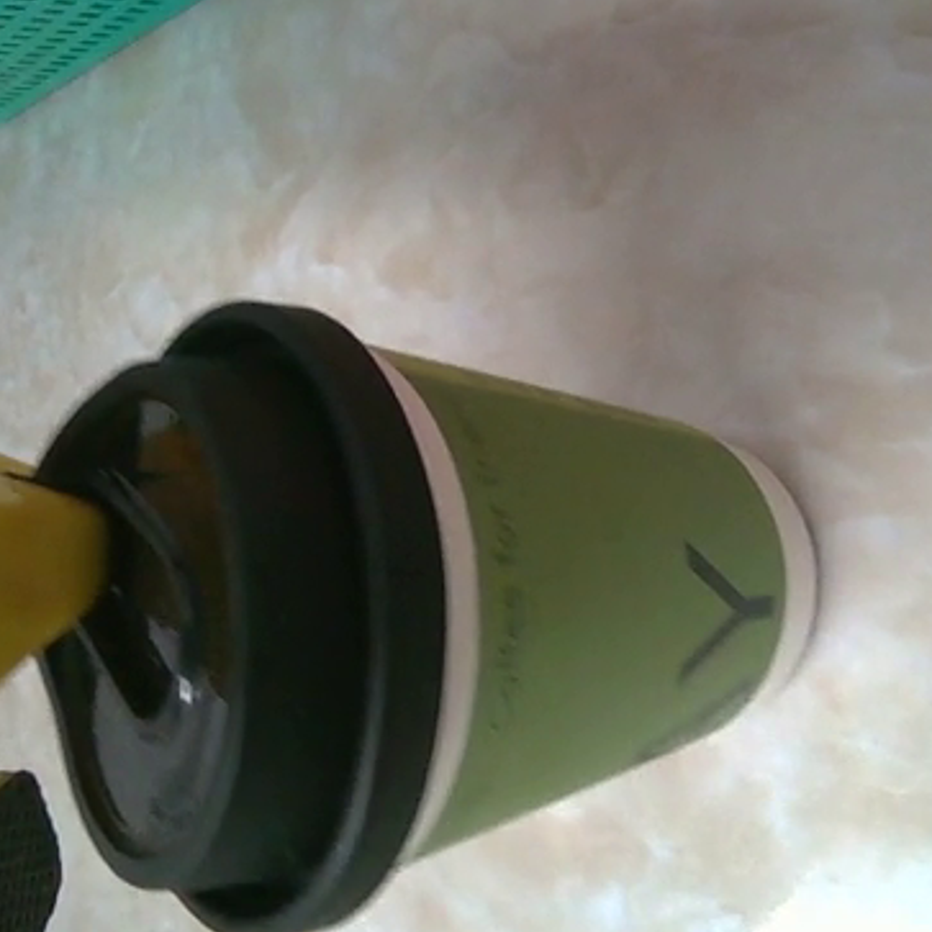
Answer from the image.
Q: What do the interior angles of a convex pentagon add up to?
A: 540 degrees
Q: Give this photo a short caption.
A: Green cup with a black lid
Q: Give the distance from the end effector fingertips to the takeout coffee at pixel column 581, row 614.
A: Around 4.6 cm.
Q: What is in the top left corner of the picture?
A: Part of a green, slotted object
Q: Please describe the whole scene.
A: A green cup with a black lid and pale bands is seen at an angle against a mottled, pale stone-like surface. A yellow piece and a dark textured piece, probably parts of the gripper, come in from the left edge. Part of a green slotted object shows in the top left corner.
